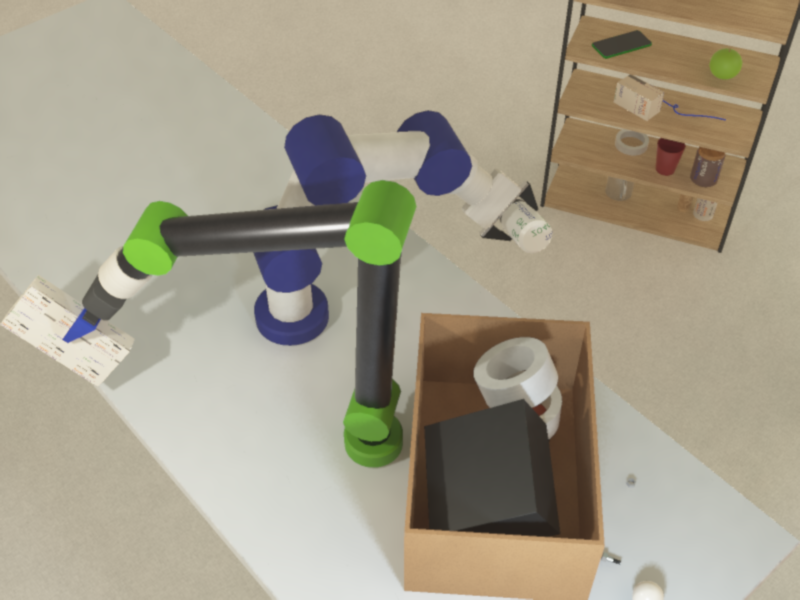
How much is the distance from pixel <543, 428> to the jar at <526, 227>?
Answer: Approx. 1.4 feet.
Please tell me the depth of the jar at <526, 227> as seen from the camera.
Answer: Approx. 5.9 feet.
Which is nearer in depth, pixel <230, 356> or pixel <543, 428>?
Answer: Pixel <543, 428>.
